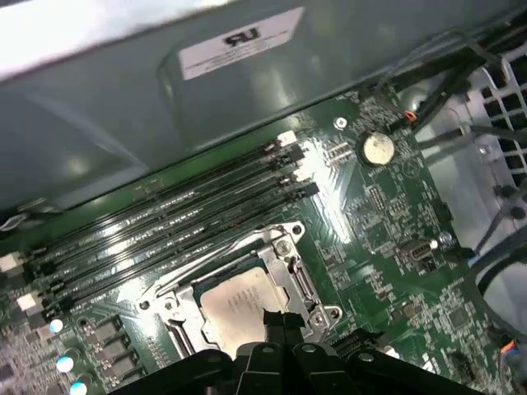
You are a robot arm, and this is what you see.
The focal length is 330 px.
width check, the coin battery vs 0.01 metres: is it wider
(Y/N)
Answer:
Y
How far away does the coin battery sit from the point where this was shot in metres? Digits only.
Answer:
0.198
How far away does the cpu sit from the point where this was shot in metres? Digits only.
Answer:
0.152
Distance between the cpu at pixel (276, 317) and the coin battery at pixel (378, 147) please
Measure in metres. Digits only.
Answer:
0.117
